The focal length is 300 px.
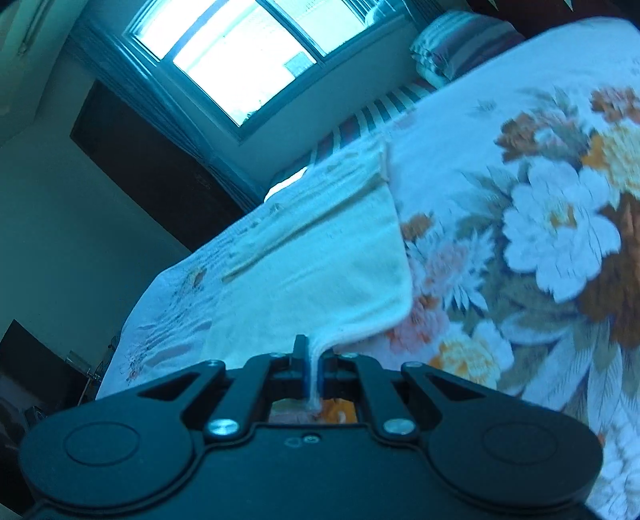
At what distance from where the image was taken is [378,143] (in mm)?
506

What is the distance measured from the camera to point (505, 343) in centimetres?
17.1

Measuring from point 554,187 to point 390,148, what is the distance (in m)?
0.33

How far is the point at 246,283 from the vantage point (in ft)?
1.69

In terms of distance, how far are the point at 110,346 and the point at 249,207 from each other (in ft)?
5.08

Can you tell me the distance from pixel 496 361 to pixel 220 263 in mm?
640

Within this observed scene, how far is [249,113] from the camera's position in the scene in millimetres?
2040

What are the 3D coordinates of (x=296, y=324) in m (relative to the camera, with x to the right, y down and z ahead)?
(-0.020, 0.058, 0.339)

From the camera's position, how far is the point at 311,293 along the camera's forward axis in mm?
361

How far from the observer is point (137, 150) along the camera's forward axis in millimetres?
2091

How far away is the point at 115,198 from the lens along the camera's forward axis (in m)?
2.34

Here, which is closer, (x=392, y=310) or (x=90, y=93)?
(x=392, y=310)

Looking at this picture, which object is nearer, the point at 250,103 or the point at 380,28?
the point at 380,28

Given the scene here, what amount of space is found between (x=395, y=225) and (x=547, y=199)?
175 mm

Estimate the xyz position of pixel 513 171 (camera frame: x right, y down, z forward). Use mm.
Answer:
(209, -106, 248)

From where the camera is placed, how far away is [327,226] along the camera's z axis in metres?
0.45

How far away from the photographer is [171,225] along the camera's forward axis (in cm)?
265.3

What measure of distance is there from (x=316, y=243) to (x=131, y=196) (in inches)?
109.20

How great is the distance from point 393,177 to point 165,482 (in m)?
0.44

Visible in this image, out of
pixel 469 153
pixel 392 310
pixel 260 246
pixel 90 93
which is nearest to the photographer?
pixel 392 310

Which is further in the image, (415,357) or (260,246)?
(260,246)

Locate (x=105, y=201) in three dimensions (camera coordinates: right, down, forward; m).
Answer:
(-1.941, -0.678, 2.246)

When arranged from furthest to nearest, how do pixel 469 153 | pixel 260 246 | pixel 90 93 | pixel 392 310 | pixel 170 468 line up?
pixel 90 93, pixel 260 246, pixel 469 153, pixel 392 310, pixel 170 468
